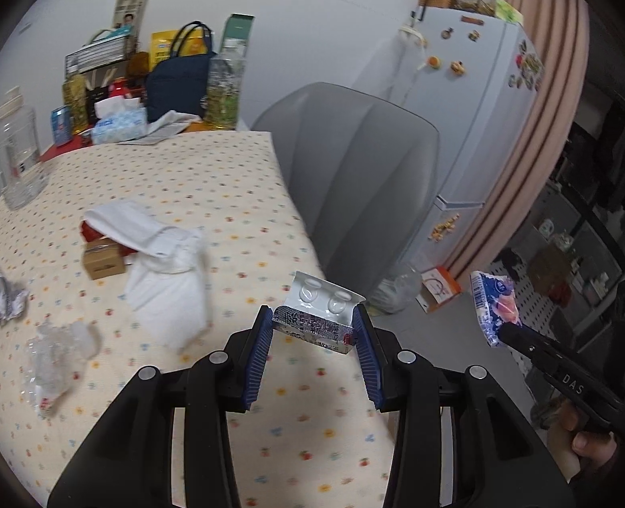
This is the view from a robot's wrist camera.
The spot at x=106, y=306 closer than the spot at x=451, y=128? (yes/no)
yes
How far back from the lens is the spot at x=161, y=368?
~0.152 m
Let me know the depth of the spot at x=387, y=236.
~0.470 m
